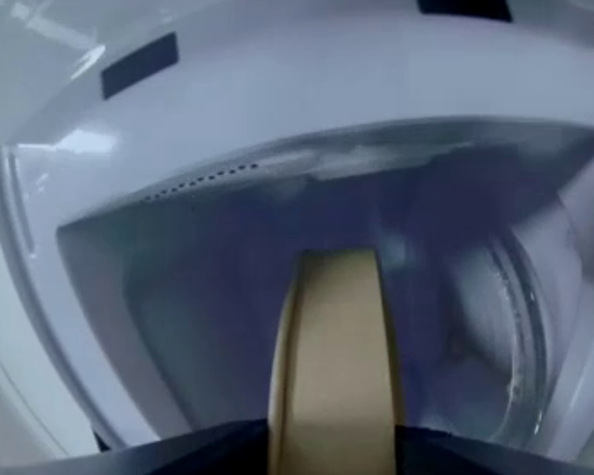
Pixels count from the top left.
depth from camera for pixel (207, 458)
52 mm
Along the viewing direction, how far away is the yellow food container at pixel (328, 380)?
86 mm
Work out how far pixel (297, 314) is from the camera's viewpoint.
104 mm
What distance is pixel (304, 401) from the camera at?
83 mm
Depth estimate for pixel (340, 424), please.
76 mm
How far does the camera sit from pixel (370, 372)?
86 mm
